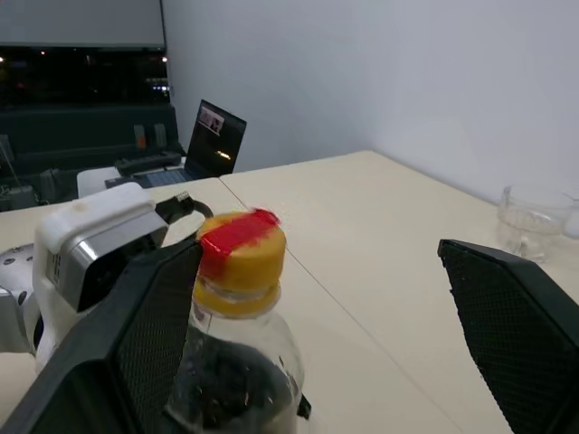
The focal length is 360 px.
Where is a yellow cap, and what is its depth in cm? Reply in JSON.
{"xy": [251, 268], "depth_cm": 10.4}
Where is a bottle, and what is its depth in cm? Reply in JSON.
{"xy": [233, 288], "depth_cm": 10.6}
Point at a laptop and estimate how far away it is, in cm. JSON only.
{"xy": [218, 130], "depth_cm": 96.2}
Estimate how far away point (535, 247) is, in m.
0.47
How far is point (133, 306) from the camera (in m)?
0.06
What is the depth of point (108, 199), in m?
0.16
